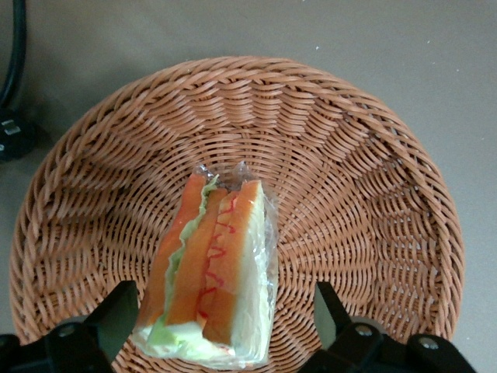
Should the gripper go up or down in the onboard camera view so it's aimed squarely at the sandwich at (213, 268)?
Up
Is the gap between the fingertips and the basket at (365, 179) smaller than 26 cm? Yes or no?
Yes
